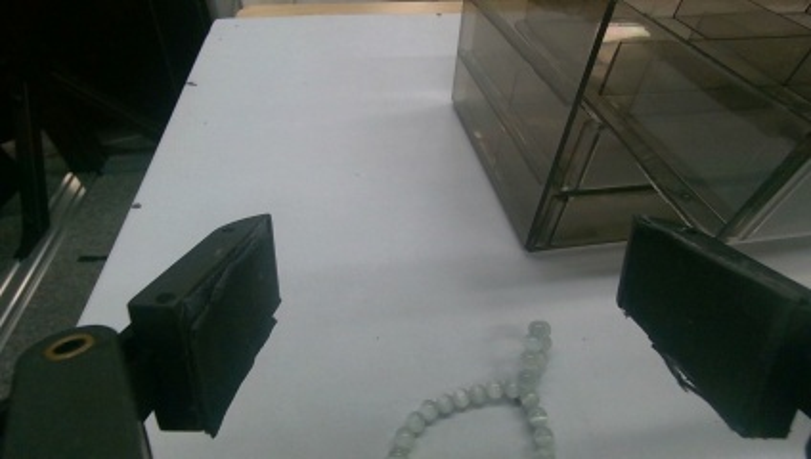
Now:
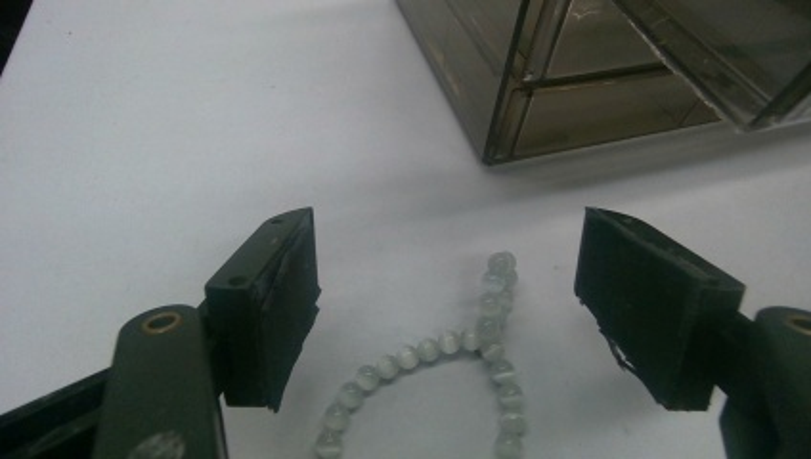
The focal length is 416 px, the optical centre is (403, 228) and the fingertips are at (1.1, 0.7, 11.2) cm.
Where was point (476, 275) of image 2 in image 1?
[515, 339]
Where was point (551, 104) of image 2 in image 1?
[583, 207]
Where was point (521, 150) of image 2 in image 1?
[557, 241]
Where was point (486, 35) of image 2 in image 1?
[534, 153]
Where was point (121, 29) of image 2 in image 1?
[243, 122]
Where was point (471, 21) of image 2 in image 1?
[521, 140]
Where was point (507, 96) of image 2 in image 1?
[548, 199]
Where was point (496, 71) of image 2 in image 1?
[540, 180]
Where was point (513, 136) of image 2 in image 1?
[551, 230]
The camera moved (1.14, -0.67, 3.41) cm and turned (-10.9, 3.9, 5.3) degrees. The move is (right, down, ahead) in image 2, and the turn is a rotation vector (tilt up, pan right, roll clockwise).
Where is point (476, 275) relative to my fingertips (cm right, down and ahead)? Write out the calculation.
In image 1: (515, 339)
Lens distortion: small
Without the rotation = (515, 339) rotated by (10.9, -3.9, -5.3) degrees = (488, 247)
Parallax in y = 247 − 275 = -28 px
Pixels from centre = 247 − 228 = 19 px
Depth = (focal length × move down − pixels from centre × move ahead) ÷ parallax = (416 × (-0.67) − 19 × 3.41) ÷ (-28) = (-278.72 − 64.79) ÷ (-28) = -343.51 ÷ (-28) = 12.3 cm
Right of the camera = (x − centre x) × depth ÷ focal length = (476 − 403) × 12.3 ÷ 416 = 2.2 cm
Down from the camera = (y − centre y) × depth ÷ focal length = (275 − 228) × 12.3 ÷ 416 = 1.4 cm
From the fingertips = (right, down, depth) − fingertips = (2.2, 1.4, 12.3) − (1.1, 0.7, 11.2) = (1.1, 0.7, 1.1) cm
Between the fingers? maybe
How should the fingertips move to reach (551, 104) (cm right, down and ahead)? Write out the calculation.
In image 1: (583, 207)
Lens distortion: small
Without the rotation = (583, 207) rotated by (10.9, -3.9, -5.3) degrees = (549, 112)
Parallax in y = 112 − 104 = 8 px, too small to triangulate
Depth ≈ 12.7 cm
Right of the camera = (x − centre x) × depth ÷ focal length = (551 − 403) × 12.7 ÷ 416 = 4.5 cm
Down from the camera = (y − centre y) × depth ÷ focal length = (104 − 228) × 12.7 ÷ 416 = -3.8 cm
From the fingertips = (right, down, depth) − fingertips = (4.5, -3.8, 12.7) − (1.1, 0.7, 11.2) = (3.4, -4.5, 1.5) cm
Between the fingers? no
